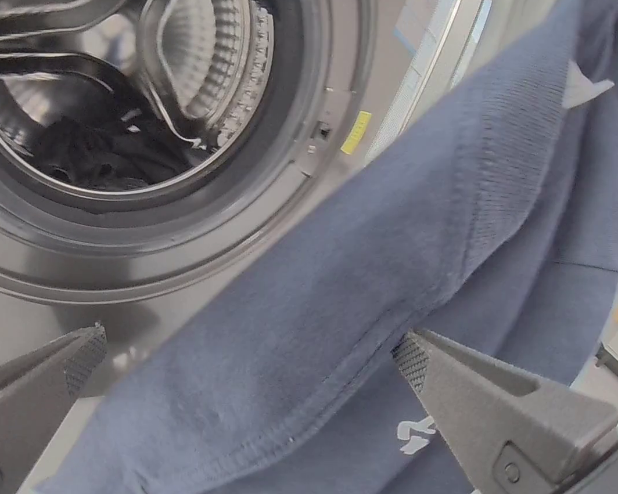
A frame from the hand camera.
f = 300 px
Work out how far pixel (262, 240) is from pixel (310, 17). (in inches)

9.6 in

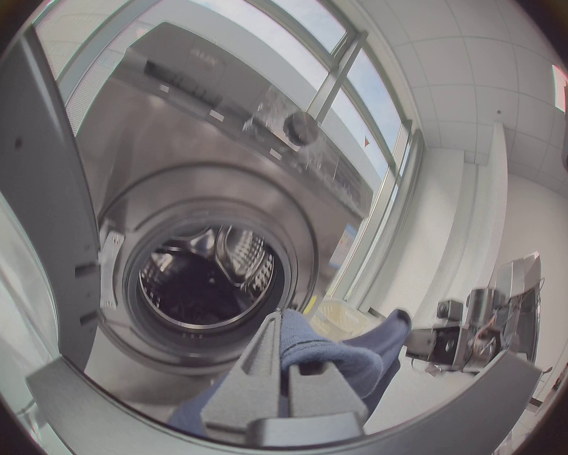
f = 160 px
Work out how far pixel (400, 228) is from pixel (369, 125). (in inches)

54.4 in

